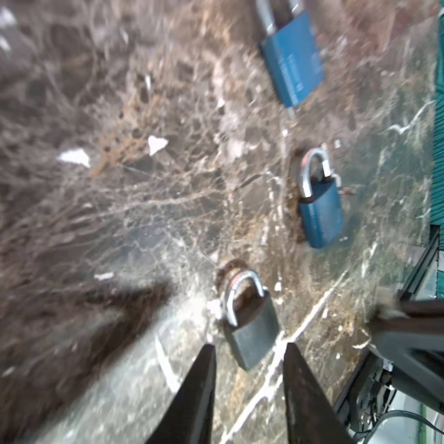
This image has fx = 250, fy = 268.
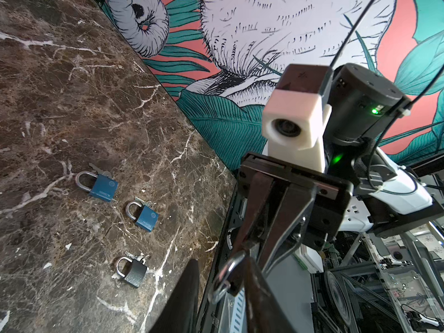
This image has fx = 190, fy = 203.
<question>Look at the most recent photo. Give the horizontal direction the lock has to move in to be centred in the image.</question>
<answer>right</answer>
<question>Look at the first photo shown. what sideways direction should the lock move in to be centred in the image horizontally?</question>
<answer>left</answer>
